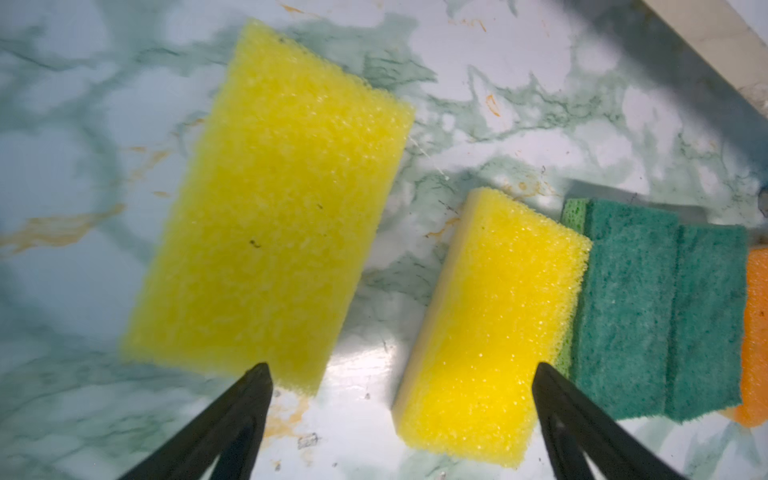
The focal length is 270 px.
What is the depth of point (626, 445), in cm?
6.1
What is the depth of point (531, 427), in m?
0.136
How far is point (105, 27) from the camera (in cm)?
10.0
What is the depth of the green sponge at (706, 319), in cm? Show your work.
Real span ≈ 11.4 cm
Edges: (702, 414), (712, 225)
Span in pixels = √((712 - 702)² + (414 - 225)²) = 189 px
Distance from the camera = focal length · real span / span in pixels = 270 · 11.4 / 189 = 16.3 cm
